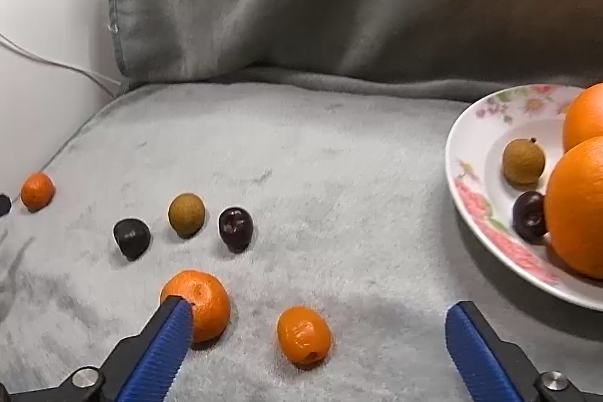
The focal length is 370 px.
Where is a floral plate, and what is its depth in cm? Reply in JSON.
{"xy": [482, 197], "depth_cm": 18.2}
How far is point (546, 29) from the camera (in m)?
0.211
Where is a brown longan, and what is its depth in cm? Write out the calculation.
Location: (186, 213)
Opposite edges: (172, 200), (201, 229)
Span in the image = √((201 - 172)² + (229 - 200)²) = 41 px
Real span ≈ 2.7 cm
Distance = focal length · real span / span in the image = 370 · 2.7 / 41 = 24.4 cm
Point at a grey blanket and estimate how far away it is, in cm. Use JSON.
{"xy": [374, 197], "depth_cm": 22.5}
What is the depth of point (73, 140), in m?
0.396
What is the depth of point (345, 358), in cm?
15.7
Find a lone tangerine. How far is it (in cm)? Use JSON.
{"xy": [37, 191], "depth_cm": 30.3}
